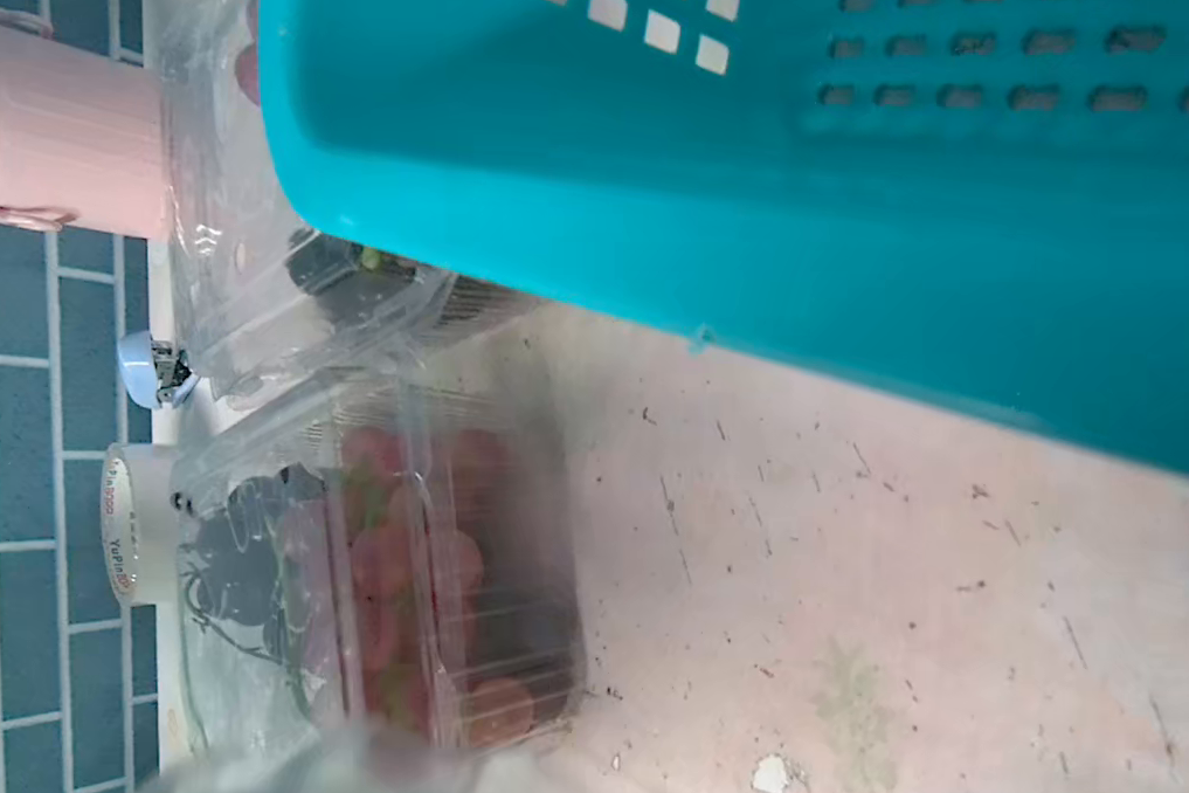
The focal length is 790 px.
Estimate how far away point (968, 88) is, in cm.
16.1
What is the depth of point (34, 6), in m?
0.550
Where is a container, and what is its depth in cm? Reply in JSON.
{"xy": [375, 556], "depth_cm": 22.0}
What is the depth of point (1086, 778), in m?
0.154
